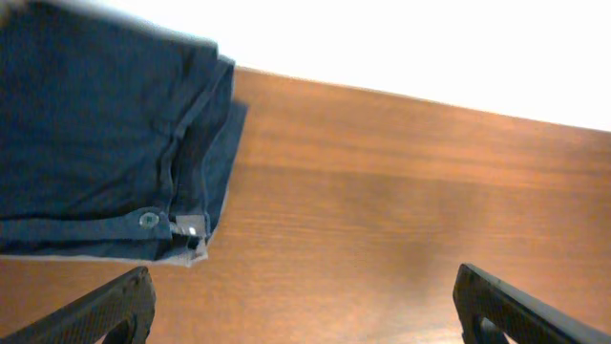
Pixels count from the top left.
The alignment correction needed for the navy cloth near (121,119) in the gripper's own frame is 202mm left and 24mm down.
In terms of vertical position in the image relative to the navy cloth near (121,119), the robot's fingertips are further down.
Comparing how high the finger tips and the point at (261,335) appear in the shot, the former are higher.
